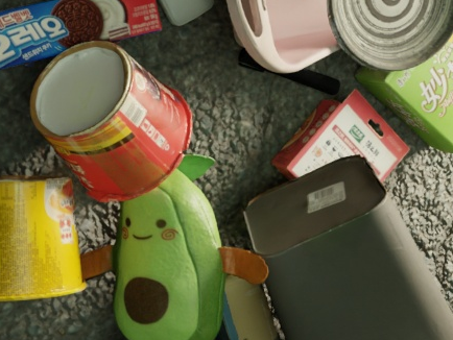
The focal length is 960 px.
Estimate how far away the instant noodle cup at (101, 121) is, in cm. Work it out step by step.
Edges: (57, 54), (159, 185)
Real span across the line of sight ≈ 16.2 cm
Span in pixels = sqrt((159 - 57)^2 + (185 - 54)^2) = 166 px
Distance from the camera = focal length * real span / span in pixels = 960 * 16.2 / 166 = 93.7 cm
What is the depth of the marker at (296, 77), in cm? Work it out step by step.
Edges: (237, 56), (340, 88)
Real span across the line of sight ≈ 12.5 cm
Span in pixels = sqrt((340 - 237)^2 + (88 - 56)^2) = 108 px
Distance from the camera = focal length * real span / span in pixels = 960 * 12.5 / 108 = 111.1 cm
